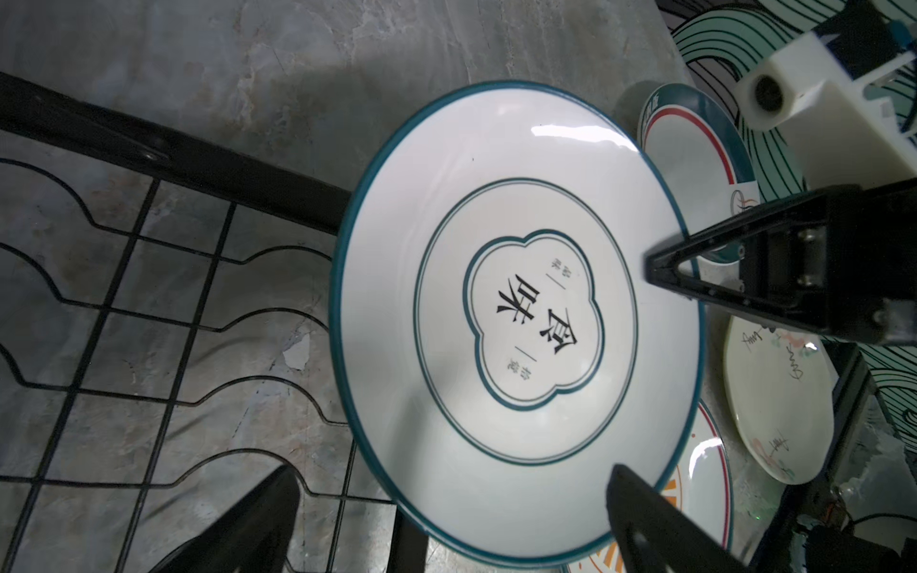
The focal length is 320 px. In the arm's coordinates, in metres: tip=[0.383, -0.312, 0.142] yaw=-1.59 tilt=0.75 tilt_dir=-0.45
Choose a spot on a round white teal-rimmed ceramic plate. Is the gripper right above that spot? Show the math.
Round white teal-rimmed ceramic plate: pixel (517, 363)
Where the gripper would land: (423, 448)
Offset right in the picture ≈ 0.048 m
Offset up in the picture ≈ 0.030 m
Picture right, in the arm's axes = (cos(yaw), sin(yaw)) = (cos(-1.59), sin(-1.59)) = (-0.019, -1.000)
Picture up, in the arm's axes = (-sin(yaw), cos(yaw)) = (1.000, -0.019)
Move = offset right × picture right + offset up × picture up = 0.048 × (-0.019, -1.000) + 0.030 × (1.000, -0.019) = (0.029, -0.049) m
Target = tip + move = (0.383, -0.312) + (0.029, -0.049) = (0.412, -0.361) m
Distance to move = √(0.029² + (-0.049)²) = 0.057 m
Lined up (within 0.02 m)? 0.057 ≥ 0.02, so no
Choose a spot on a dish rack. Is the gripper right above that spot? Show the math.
Dish rack: pixel (151, 156)
Where the gripper would land: (423, 448)
Offset right in the picture ≈ -0.116 m
Offset up in the picture ≈ 0.115 m
Picture right, in the arm's axes = (cos(yaw), sin(yaw)) = (cos(-1.59), sin(-1.59)) = (-0.019, -1.000)
Picture up, in the arm's axes = (-sin(yaw), cos(yaw)) = (1.000, -0.019)
Move = offset right × picture right + offset up × picture up = -0.116 × (-0.019, -1.000) + 0.115 × (1.000, -0.019) = (0.117, 0.114) m
Target = tip + move = (0.383, -0.312) + (0.117, 0.114) = (0.500, -0.198) m
Distance to move = √(0.117² + 0.114²) = 0.163 m
Lined up (within 0.02 m)? 0.163 ≥ 0.02, so no
